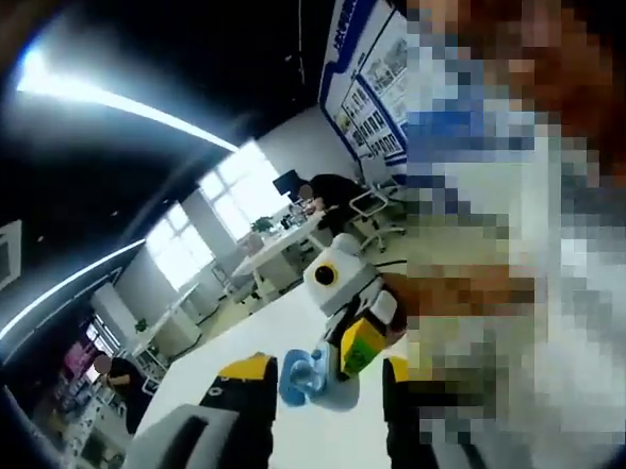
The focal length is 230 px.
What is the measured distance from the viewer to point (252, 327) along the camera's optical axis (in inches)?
30.83

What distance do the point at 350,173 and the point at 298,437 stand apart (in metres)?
4.898

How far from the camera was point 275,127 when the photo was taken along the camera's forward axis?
4508 mm

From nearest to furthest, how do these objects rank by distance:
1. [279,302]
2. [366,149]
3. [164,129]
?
[279,302] < [164,129] < [366,149]

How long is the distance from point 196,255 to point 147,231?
1599 millimetres

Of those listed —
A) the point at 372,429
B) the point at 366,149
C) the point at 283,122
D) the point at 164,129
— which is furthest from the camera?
the point at 283,122

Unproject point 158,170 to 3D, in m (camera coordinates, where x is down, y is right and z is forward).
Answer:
(-1.090, -2.537, 2.925)

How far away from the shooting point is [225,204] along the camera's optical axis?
472.1 centimetres

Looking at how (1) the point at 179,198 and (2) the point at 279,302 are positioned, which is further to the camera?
(1) the point at 179,198

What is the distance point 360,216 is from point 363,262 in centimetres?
232.4

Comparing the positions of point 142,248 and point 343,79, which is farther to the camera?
point 142,248

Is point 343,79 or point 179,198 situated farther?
point 179,198

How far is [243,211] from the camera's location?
4.768 metres

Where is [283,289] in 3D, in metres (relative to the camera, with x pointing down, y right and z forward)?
(0.828, -0.447, 3.291)

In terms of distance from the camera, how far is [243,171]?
462.3 centimetres

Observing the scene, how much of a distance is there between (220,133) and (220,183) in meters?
1.428

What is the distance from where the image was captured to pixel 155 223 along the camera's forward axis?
4.631m

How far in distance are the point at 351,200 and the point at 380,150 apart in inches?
52.84

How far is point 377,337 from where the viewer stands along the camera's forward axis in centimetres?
15.4

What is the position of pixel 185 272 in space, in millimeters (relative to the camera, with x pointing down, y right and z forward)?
(882, -3180, 4882)

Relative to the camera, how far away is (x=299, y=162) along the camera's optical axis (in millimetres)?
4677

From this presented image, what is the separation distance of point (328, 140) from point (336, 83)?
1855 mm

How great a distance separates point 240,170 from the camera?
4618mm
